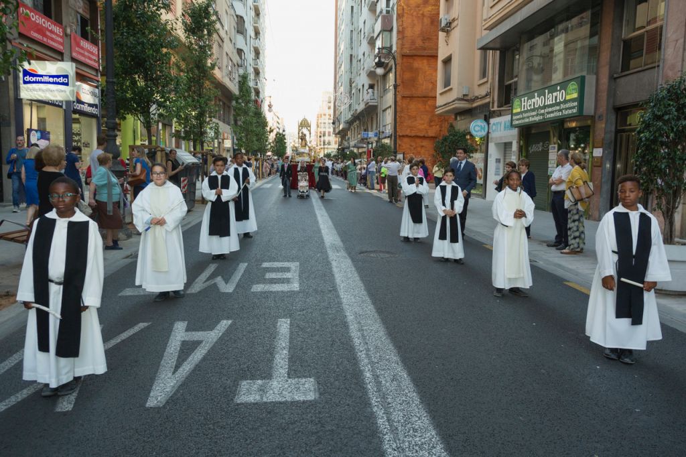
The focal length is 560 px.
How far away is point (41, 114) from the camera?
18625 mm

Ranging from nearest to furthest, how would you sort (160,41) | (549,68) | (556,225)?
(556,225) < (160,41) < (549,68)

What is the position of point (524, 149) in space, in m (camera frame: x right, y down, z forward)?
(6.91, -3.01, 21.34)

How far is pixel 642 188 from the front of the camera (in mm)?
7891

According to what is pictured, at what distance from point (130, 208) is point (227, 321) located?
1017 centimetres

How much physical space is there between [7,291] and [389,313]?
15.4 ft

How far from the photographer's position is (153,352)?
489 centimetres

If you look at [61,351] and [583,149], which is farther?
[583,149]

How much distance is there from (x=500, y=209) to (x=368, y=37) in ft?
186

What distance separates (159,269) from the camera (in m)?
6.64

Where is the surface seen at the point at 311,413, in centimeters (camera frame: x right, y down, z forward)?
(-21, 121, 370)

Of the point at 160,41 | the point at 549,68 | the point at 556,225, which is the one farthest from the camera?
the point at 549,68

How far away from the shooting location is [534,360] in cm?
476

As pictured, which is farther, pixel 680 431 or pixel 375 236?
pixel 375 236

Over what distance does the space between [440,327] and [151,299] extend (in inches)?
137

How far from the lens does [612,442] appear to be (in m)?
3.35

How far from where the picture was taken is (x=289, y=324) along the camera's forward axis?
18.8 ft

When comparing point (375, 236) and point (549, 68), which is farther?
point (549, 68)

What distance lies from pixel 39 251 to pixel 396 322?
339 centimetres

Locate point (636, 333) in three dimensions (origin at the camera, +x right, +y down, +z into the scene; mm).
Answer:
(2483, 888, 4762)

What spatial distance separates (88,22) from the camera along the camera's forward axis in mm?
22438

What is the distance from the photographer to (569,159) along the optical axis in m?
11.5

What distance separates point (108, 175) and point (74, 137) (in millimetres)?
12447
